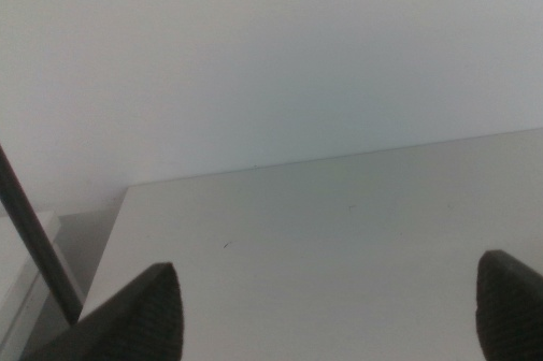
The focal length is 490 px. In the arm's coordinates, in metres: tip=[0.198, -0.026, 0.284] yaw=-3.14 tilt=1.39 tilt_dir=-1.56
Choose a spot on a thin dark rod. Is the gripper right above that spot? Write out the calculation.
Thin dark rod: at (22, 227)
Going straight down, the gripper lands: below the image
Error right in the image ≈ -0.273 m
Error up in the image ≈ 0.259 m
Image right, in the arm's axes = (cos(yaw), sin(yaw)) = (cos(-3.14), sin(-3.14)) = (-1.000, -0.002)
Image up, in the arm's axes = (-sin(yaw), cos(yaw)) = (0.002, -1.000)
Move = error right × image right + error up × image up = -0.273 × (-1.000, -0.002) + 0.259 × (0.002, -1.000) = (0.274, -0.258) m
Target = tip + move = (0.198, -0.026) + (0.274, -0.258) = (0.472, -0.284) m
Length of the move = √(0.274² + (-0.258)²) = 0.376 m
Lined up (within 0.02 m)? 0.376 ≥ 0.02, so no
